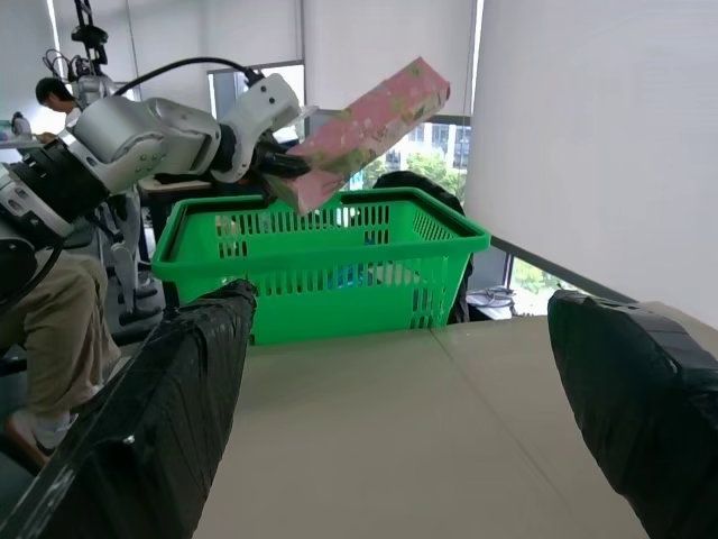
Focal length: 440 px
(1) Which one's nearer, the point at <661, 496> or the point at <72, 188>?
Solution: The point at <661, 496>.
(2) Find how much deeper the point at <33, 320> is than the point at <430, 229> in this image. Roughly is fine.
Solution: 34 cm.
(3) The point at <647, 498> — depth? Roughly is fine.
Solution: 7 cm.
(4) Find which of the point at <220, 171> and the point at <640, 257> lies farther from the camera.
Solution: The point at <640, 257>.
